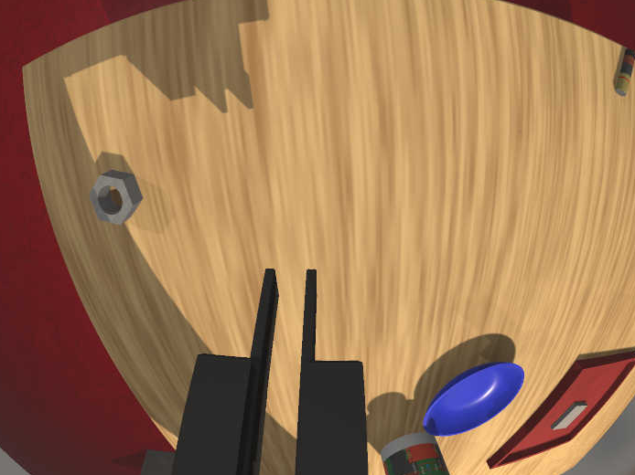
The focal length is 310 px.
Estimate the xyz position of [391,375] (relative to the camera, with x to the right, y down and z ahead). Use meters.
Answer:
(0.058, 0.109, 0.225)

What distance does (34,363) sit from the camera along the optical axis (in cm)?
118.9

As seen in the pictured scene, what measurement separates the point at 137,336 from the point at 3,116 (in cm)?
133.5

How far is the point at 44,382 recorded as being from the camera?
125.4 centimetres

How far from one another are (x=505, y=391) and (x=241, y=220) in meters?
0.284

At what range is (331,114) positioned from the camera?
0.147m

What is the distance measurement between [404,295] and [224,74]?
16.7 cm

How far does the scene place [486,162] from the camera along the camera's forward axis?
16.3 centimetres

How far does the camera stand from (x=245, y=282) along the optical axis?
0.180m

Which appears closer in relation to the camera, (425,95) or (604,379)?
(425,95)

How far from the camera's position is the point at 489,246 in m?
0.186

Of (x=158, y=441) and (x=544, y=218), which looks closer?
(x=544, y=218)

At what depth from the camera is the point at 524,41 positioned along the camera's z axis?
0.437 feet

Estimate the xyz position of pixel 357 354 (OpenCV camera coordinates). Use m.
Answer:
(0.028, 0.084, 0.211)

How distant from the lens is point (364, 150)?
0.156 metres

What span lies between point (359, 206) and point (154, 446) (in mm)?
2197

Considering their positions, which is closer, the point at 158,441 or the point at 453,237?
the point at 453,237
